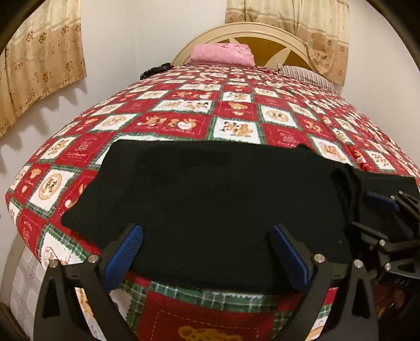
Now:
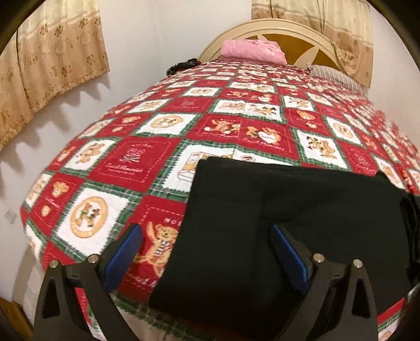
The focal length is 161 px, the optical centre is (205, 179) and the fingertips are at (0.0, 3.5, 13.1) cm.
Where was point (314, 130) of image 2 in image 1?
[239, 116]
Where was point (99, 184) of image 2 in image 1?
[60, 166]
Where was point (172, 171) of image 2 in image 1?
[103, 153]
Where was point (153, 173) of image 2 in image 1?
[92, 156]
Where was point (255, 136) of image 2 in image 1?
[174, 125]
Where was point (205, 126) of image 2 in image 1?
[139, 122]
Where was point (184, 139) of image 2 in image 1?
[119, 132]
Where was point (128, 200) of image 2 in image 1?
[74, 173]
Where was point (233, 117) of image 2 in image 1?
[165, 113]
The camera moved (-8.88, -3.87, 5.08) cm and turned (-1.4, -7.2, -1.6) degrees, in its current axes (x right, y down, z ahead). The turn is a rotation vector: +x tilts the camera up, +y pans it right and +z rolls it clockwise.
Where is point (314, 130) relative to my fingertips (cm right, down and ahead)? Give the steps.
In image 1: (239, 116)
Lens distortion: too large to triangulate
Depth ~ 22.6 cm
Right of the camera ~ 19.3 cm
Down from the camera ~ -8.6 cm
From the fingertips = (right, down, depth) - fingertips = (19.3, -8.6, 22.6) - (0.0, 3.5, 13.1) = (19.3, -12.1, 9.5) cm
Between the fingers? no
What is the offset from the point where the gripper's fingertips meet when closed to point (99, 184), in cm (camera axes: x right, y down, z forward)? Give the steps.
In image 1: (60, 166)
Lens distortion: too large to triangulate
Depth ~ 16.1 cm
Right of the camera ~ -12.5 cm
Down from the camera ~ 0.7 cm
From the fingertips = (right, down, depth) - fingertips = (-12.5, 0.7, 16.1) - (0.0, 3.5, 13.1) = (-12.5, -2.8, 3.0) cm
Between the fingers? no
